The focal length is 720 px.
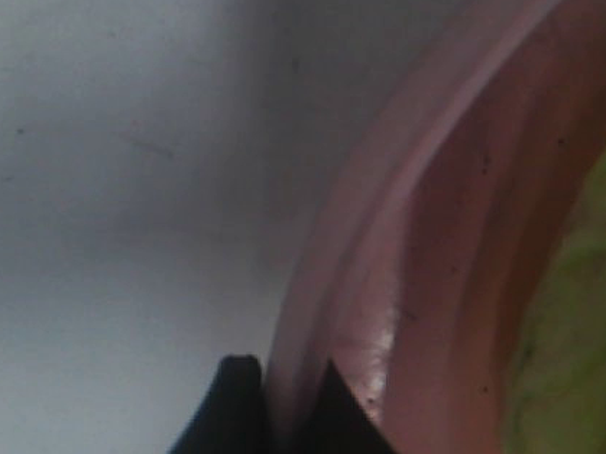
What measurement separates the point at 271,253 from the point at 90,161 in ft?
0.15

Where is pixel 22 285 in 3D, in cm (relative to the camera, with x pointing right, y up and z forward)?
(-5.9, -1.2, 15.1)

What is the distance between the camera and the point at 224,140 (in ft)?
0.50

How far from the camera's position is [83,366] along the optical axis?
0.535 feet

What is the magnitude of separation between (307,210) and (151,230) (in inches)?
1.38

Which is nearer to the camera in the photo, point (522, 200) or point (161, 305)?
point (522, 200)

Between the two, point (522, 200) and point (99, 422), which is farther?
point (99, 422)

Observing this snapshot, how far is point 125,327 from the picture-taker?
162 millimetres

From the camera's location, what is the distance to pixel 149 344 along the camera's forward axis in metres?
0.17

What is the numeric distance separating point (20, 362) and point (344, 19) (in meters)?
0.10

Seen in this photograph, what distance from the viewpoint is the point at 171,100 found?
145mm

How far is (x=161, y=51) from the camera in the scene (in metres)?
0.14

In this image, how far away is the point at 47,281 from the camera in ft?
0.50

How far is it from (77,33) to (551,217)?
0.09 m

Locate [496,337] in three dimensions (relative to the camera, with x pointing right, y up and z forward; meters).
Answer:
(0.035, -0.020, 0.133)

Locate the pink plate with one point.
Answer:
(443,249)

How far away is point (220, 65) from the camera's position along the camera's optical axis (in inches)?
5.72

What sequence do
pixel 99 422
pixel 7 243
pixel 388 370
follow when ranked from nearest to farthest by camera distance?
pixel 388 370 → pixel 7 243 → pixel 99 422
